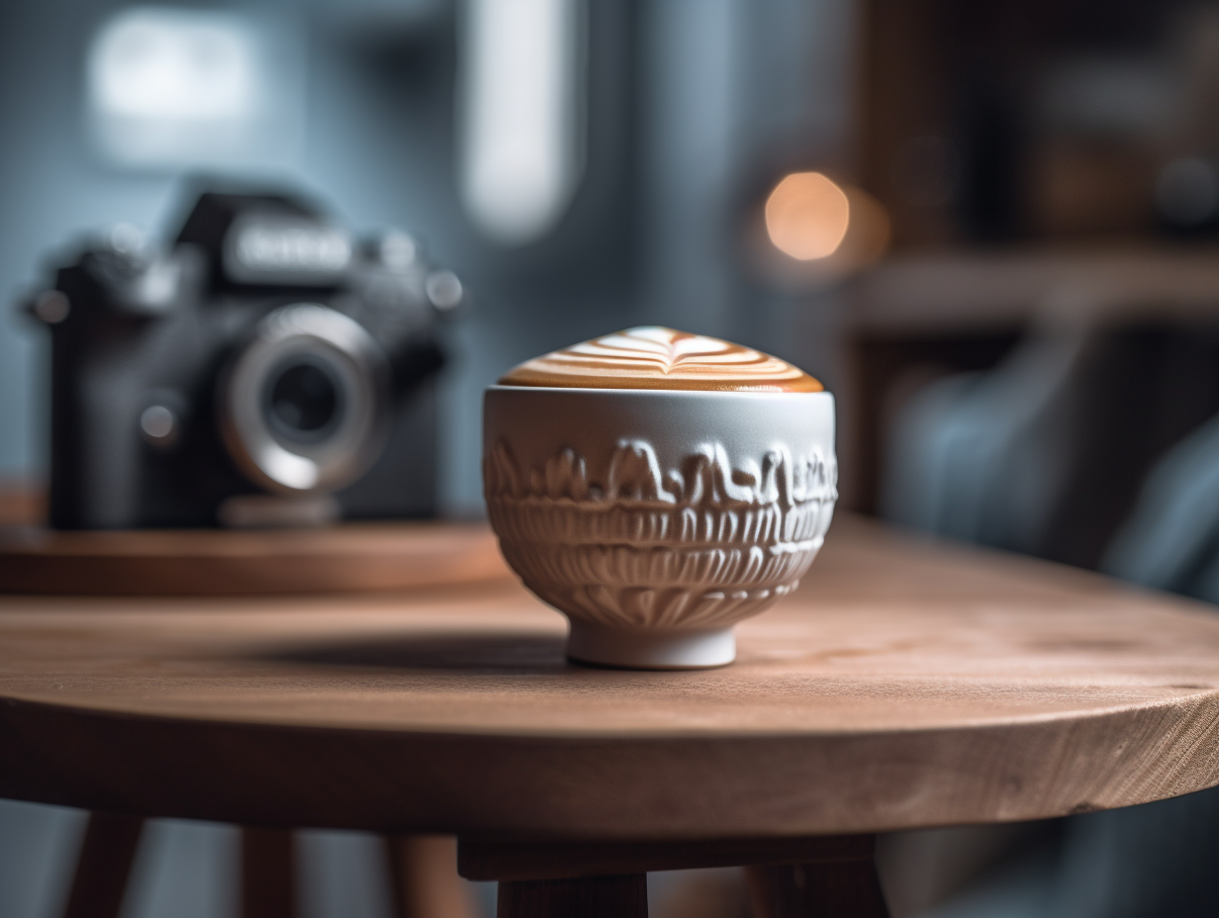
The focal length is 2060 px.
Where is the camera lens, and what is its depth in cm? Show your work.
Pixel: (305, 400)
Edge pixels: (290, 493), (322, 305)
Apparent span = sqrt((322 - 290)^2 + (493 - 305)^2) = 191 px
Real span: about 6.8 cm
Depth = focal length * real span / apparent span = 2060 * 6.8 / 191 = 73.3 cm
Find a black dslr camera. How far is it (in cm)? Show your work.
Pixel: (244, 373)
Edge pixels: (53, 395), (441, 347)
Apparent span = sqrt((441 - 53)^2 + (395 - 347)^2) = 391 px
Real span: about 13.9 cm
Depth = focal length * real span / apparent span = 2060 * 13.9 / 391 = 73.2 cm
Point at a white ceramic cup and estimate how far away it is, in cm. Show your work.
Pixel: (658, 509)
Edge pixels: (488, 507), (831, 512)
Apparent span = sqrt((831 - 488)^2 + (512 - 507)^2) = 343 px
Real span: about 7.7 cm
Depth = focal length * real span / apparent span = 2060 * 7.7 / 343 = 46.2 cm
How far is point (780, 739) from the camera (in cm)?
40.5
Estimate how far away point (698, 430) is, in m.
0.45
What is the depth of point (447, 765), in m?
0.40
